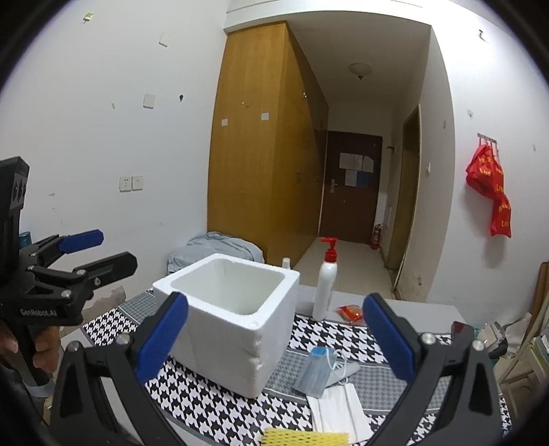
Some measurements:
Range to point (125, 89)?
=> 0.76 metres.
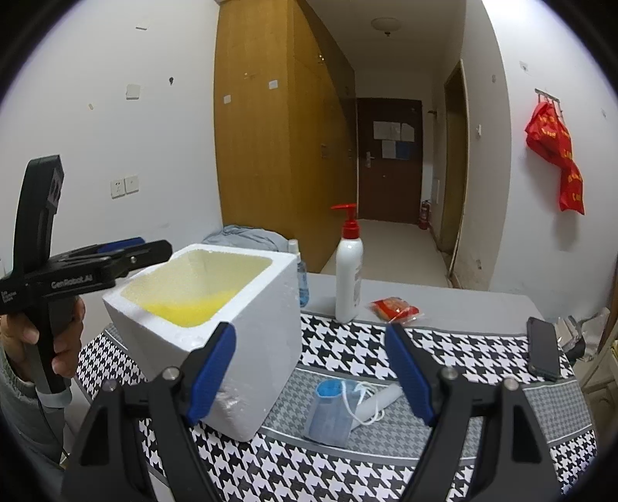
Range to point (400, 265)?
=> 2.30 metres.
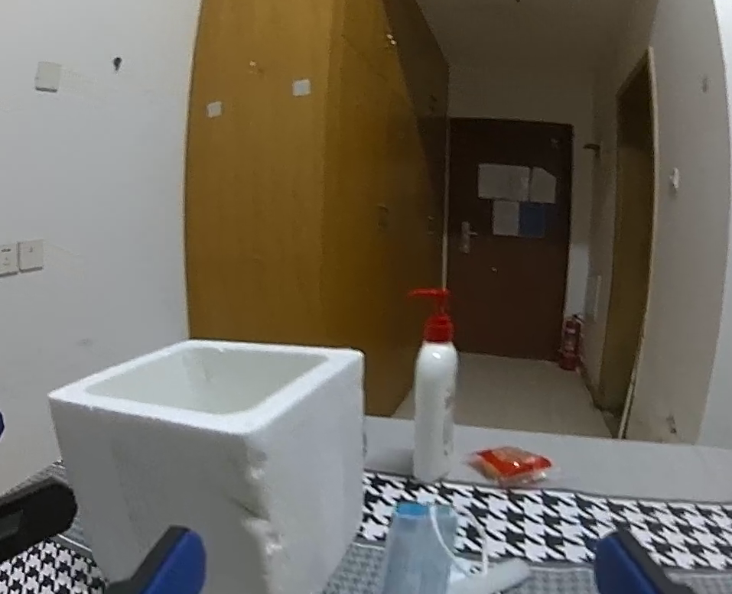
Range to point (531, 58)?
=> 3.45 metres.
